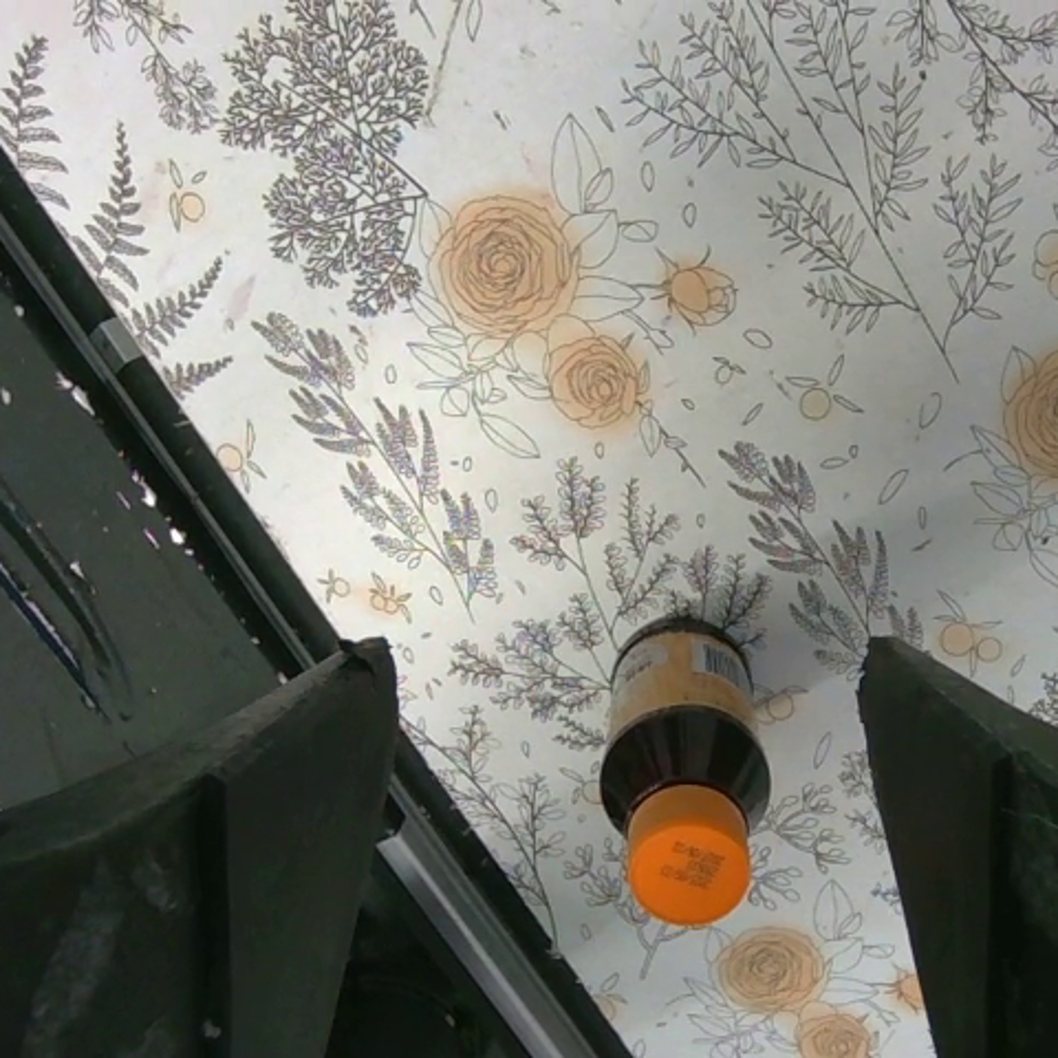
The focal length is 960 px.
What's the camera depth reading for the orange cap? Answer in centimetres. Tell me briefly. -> The estimated depth of the orange cap from the camera is 21.6cm.
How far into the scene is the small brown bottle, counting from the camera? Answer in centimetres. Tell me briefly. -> The small brown bottle has a depth from the camera of 22.8cm.
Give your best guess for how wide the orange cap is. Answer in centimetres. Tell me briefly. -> The estimated width of the orange cap is 2.7cm.
